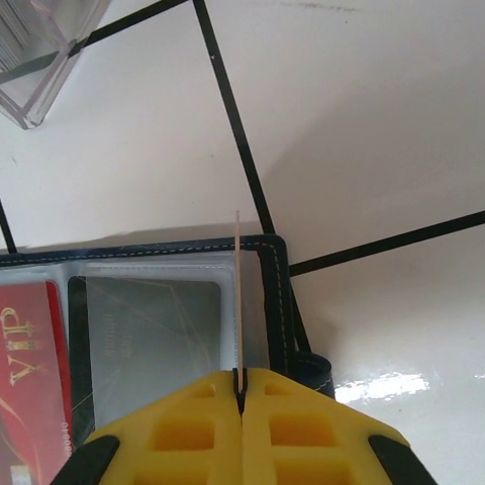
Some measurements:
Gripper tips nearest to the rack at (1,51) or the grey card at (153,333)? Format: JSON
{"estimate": "grey card"}
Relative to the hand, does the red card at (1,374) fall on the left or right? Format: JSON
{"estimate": "left"}
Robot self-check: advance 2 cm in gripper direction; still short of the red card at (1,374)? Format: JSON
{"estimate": true}
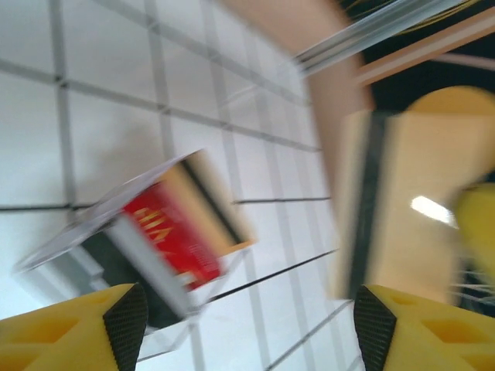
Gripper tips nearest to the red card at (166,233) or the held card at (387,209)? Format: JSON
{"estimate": "held card"}
